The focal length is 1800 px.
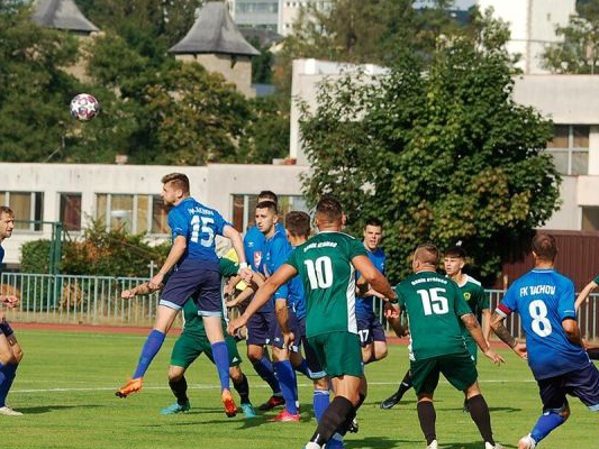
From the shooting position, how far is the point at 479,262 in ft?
157

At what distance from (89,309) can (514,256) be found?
482 inches

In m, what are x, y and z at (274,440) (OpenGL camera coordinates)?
(-0.21, -1.86, -15.52)

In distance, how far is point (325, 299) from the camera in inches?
521

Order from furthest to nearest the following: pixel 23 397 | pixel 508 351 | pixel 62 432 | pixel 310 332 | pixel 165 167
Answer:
pixel 165 167 → pixel 508 351 → pixel 23 397 → pixel 62 432 → pixel 310 332

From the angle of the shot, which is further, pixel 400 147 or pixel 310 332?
pixel 400 147

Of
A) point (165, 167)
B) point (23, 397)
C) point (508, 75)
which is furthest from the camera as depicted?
point (165, 167)

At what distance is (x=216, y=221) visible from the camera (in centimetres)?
1685

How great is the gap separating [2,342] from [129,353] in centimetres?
1425

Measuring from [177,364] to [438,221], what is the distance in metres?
30.0

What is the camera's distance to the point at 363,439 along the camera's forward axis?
631 inches

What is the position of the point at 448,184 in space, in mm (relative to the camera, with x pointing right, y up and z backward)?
(3920, 1046, -47091)

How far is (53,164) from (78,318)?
33.8m

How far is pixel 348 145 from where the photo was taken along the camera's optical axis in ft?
166

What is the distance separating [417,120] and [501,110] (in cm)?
225

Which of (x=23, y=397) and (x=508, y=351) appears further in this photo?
(x=508, y=351)

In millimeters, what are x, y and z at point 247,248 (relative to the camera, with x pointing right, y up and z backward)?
(-518, -242, -18013)

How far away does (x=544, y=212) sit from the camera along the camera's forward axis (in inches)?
1884

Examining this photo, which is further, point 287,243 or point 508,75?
point 508,75

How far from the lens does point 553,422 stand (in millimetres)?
13729

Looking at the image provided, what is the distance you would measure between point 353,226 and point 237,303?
3114 cm

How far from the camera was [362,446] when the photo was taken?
50.7 ft

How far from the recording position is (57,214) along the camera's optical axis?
76.3m
